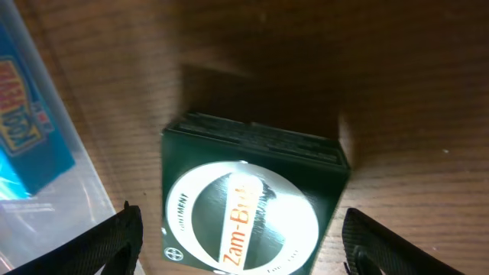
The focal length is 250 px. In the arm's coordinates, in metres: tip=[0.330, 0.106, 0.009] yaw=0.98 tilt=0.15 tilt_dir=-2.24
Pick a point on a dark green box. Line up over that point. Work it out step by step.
Dark green box: at (255, 176)
Going straight down, the gripper lands at: (241, 227)
Error right in the picture ~ 0.006 m
Error up in the picture ~ 0.026 m
Picture right, in the arm's axes = (cos(yaw), sin(yaw)) = (cos(0.98), sin(0.98)) = (0.557, 0.830)
Picture up, in the arm's axes = (-sin(yaw), cos(yaw)) = (-0.830, 0.557)
Move = error right * picture right + error up * picture up = 0.006 * (0.557, 0.830) + 0.026 * (-0.830, 0.557) = (-0.018, 0.019) m
Target = tip + move = (0.330, 0.106) + (-0.018, 0.019) = (0.312, 0.125) m
Distance to move = sqrt((-0.018)**2 + 0.019**2) = 0.026 m
Already lined up (within 0.02 m)? 0.026 >= 0.02, so no
